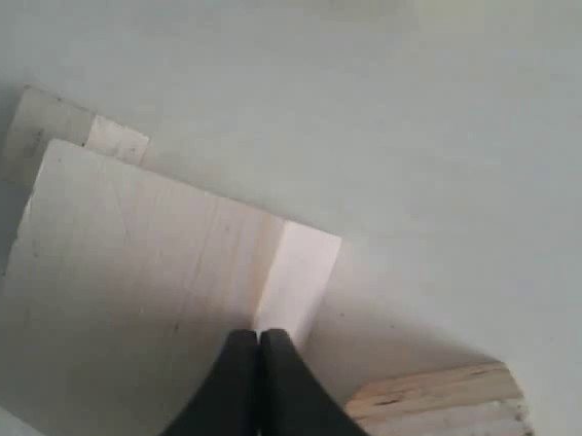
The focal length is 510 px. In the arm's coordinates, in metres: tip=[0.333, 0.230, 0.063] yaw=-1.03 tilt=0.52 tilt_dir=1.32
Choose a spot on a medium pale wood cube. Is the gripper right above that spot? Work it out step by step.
Medium pale wood cube: pixel (459, 433)
Going straight down, the gripper lands at: (333, 315)
Gap right in the image ≈ 0.044 m
Gap up in the image ≈ -0.020 m
Image right, in the arm's axes = (cos(yaw), sin(yaw)) = (cos(-1.03), sin(-1.03)) = (0.515, -0.857)
Image up, in the arm's axes = (-sin(yaw), cos(yaw)) = (0.857, 0.515)
Move = gap right × image right + gap up × image up = 0.044 × (0.515, -0.857) + (-0.020) × (0.857, 0.515) = (0.006, -0.048) m
New position = tip + move = (0.333, 0.230) + (0.006, -0.048) = (0.339, 0.182) m
Distance to move = √(0.006² + (-0.048)²) = 0.048 m
Lined up (within 0.02 m)? 0.048 ≥ 0.02, so no
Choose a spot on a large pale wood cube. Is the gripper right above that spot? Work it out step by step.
Large pale wood cube: pixel (146, 307)
Going straight down, the gripper lands at: (333, 315)
Gap right in the image ≈ -0.036 m
Gap up in the image ≈ 0.012 m
Image right, in the arm's axes = (cos(yaw), sin(yaw)) = (cos(-1.03), sin(-1.03)) = (0.515, -0.857)
Image up, in the arm's axes = (-sin(yaw), cos(yaw)) = (0.857, 0.515)
Move = gap right × image right + gap up × image up = -0.036 × (0.515, -0.857) + 0.012 × (0.857, 0.515) = (-0.008, 0.037) m
New position = tip + move = (0.333, 0.230) + (-0.008, 0.037) = (0.325, 0.267) m
Distance to move = √((-0.008)² + 0.037²) = 0.038 m
Lined up (within 0.02 m)? 0.038 ≥ 0.02, so no
